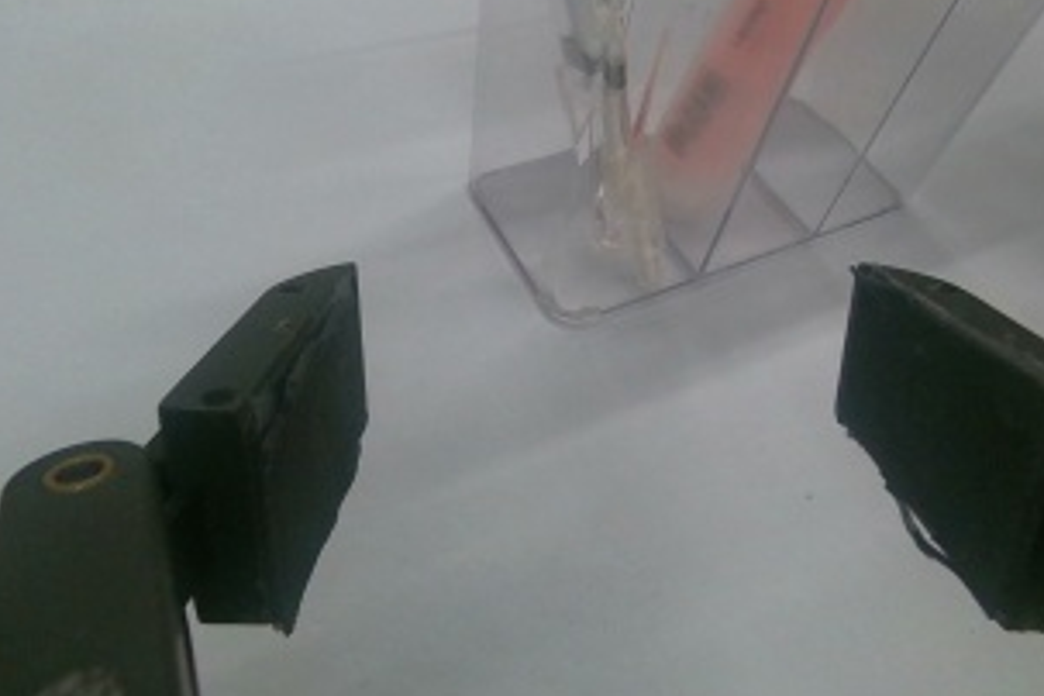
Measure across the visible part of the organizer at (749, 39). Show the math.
Physical size ~ 13.0 cm
Edges: (477, 106), (973, 106)
Size in pixels = 973 - 477 = 496 px
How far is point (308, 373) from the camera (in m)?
0.08
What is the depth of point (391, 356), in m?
0.18
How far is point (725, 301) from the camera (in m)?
0.20
